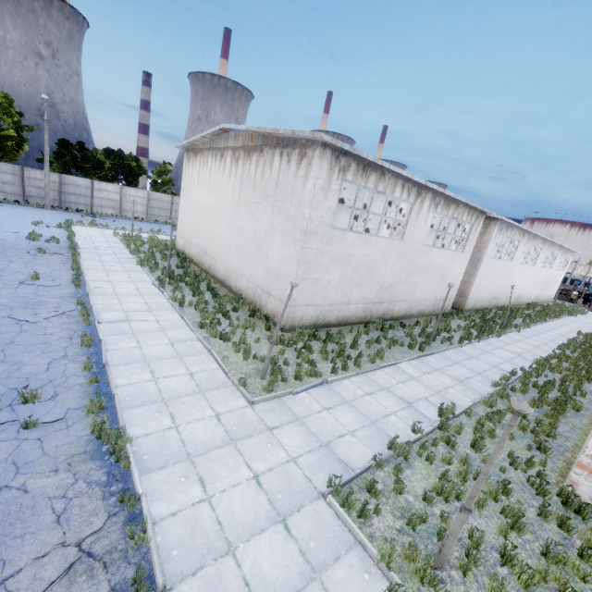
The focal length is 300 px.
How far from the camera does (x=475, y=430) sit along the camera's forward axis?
899 cm

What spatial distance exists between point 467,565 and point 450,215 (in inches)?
709

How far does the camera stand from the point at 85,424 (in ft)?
21.3

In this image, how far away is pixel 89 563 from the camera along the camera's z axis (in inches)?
167

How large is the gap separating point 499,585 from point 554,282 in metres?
50.6

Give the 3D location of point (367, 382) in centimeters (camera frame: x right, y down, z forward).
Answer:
(261, 315, 1077)

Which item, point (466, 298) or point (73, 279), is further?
point (466, 298)

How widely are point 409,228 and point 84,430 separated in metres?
16.2

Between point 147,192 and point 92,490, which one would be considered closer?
point 92,490

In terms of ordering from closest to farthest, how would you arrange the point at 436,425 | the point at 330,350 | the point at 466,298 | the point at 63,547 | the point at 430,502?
the point at 63,547 → the point at 430,502 → the point at 436,425 → the point at 330,350 → the point at 466,298

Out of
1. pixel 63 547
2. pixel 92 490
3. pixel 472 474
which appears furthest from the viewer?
pixel 472 474

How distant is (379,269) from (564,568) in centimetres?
1237

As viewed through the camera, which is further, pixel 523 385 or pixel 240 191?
pixel 240 191

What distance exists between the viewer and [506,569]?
540cm

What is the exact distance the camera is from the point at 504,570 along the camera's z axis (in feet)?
17.6

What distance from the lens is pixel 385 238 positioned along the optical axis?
611 inches

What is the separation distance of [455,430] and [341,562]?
5.72m

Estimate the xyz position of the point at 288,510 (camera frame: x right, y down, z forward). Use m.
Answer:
(-0.15, 4.05, 5.60)

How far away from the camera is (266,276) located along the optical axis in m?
14.4

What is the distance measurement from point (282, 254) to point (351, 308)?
16.3 feet

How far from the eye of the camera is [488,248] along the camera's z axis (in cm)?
2397

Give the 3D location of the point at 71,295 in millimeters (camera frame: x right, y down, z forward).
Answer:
(-9467, -20, 12492)

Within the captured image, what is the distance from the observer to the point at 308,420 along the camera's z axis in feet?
26.7
